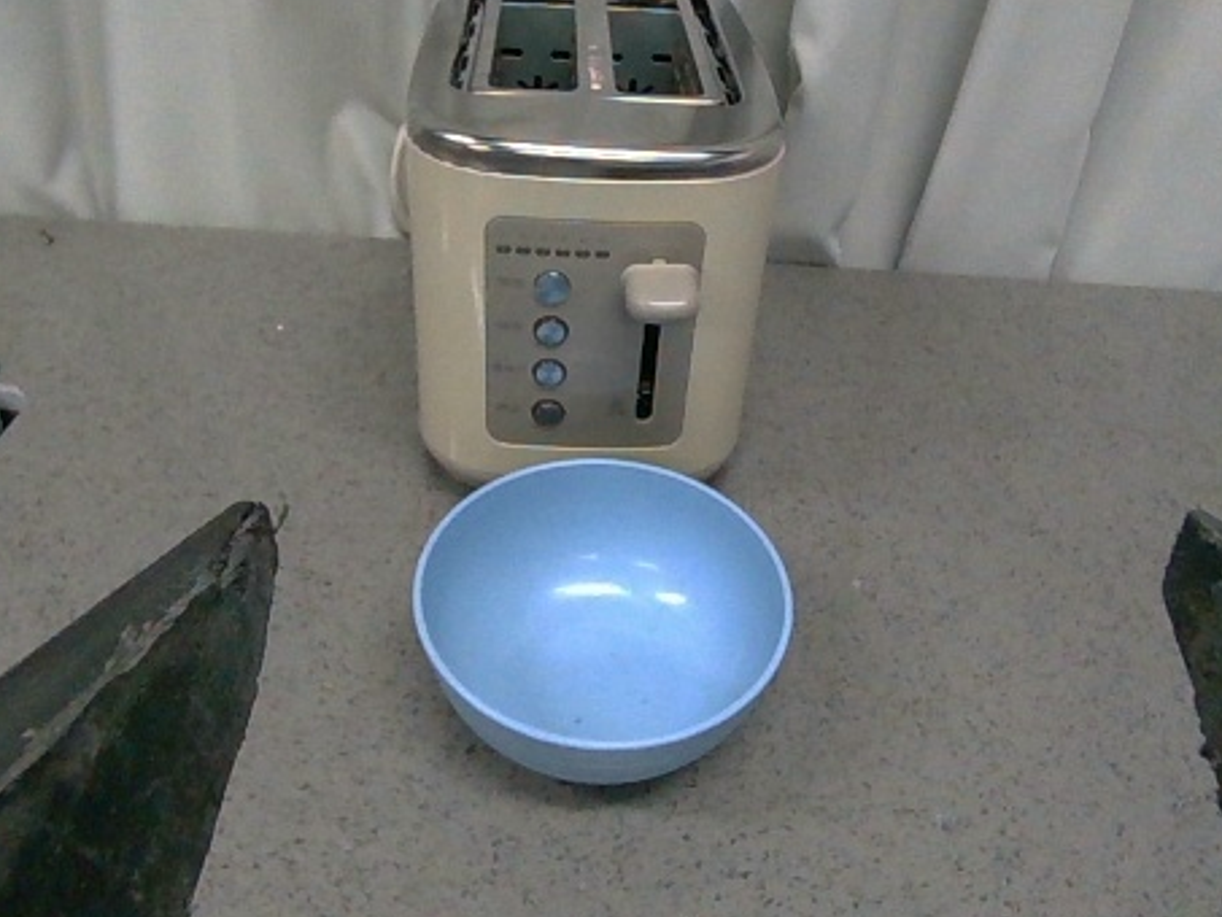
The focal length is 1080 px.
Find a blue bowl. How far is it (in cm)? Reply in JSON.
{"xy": [602, 605], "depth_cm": 44.5}
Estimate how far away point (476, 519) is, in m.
0.418
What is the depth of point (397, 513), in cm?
49.3
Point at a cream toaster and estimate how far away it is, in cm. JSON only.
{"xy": [592, 146], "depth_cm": 39.8}
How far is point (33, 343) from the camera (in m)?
0.594
